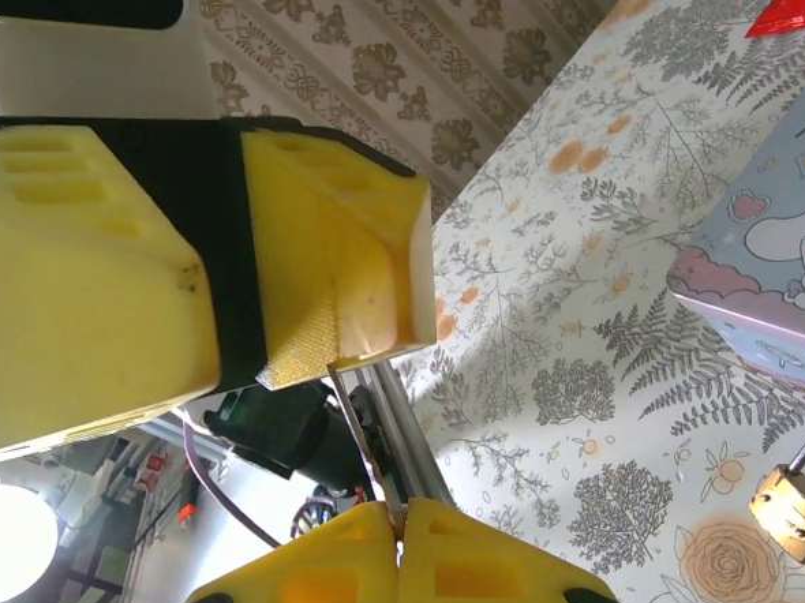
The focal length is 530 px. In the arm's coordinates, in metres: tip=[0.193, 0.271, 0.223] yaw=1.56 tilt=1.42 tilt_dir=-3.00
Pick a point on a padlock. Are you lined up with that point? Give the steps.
Padlock: pixel (787, 501)
Where the gripper would land if lowered straight down: (396, 530)
Gap right in the image ≈ 0.035 m
Gap up in the image ≈ 0.072 m
Image right, in the arm's axes = (cos(yaw), sin(yaw)) = (cos(1.56), sin(1.56)) = (0.011, 1.000)
Image up, in the arm's axes = (-sin(yaw), cos(yaw)) = (-1.000, 0.011)
Move = gap right × image right + gap up × image up = 0.035 × (0.011, 1.000) + 0.072 × (-1.000, 0.011) = (-0.072, 0.036) m
New position = tip + move = (0.193, 0.271) + (-0.072, 0.036) = (0.121, 0.307) m
Length of the move = √((-0.072)² + 0.036²) = 0.080 m
Lined up (within 0.02 m)? 0.080 ≥ 0.02, so no
